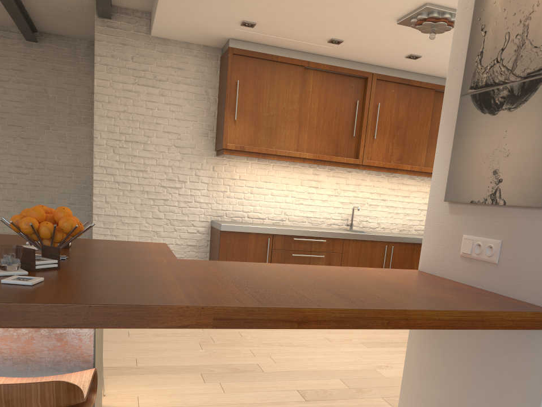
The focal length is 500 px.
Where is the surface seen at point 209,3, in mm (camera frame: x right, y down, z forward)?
(-524, -1667, 4639)

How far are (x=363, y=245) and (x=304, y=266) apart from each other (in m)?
3.47

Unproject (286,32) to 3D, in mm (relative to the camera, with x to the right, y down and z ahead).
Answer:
(148, -1617, 5201)

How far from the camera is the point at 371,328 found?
5.40 feet

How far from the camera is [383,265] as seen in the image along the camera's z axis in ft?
19.6

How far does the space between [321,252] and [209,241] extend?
136 cm

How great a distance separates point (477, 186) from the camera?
2.42 m

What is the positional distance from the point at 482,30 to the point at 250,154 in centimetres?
335

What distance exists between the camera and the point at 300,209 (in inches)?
248

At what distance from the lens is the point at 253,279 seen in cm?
202

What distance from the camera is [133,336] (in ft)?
13.4

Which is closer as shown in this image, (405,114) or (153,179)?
(153,179)

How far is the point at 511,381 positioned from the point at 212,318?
1417mm

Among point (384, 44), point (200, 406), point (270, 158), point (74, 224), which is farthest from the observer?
point (270, 158)

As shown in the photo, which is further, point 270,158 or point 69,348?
point 270,158

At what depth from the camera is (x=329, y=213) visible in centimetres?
642

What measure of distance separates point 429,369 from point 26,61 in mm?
6388

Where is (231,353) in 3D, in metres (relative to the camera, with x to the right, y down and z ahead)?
(-0.32, 1.18, 3.82)

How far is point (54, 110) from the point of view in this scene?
6.92 meters

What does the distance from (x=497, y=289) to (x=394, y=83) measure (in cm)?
430

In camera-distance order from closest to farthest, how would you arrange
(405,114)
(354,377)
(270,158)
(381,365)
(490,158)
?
(490,158), (354,377), (381,365), (270,158), (405,114)

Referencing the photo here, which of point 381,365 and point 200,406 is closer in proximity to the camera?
point 200,406

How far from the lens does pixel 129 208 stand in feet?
18.8
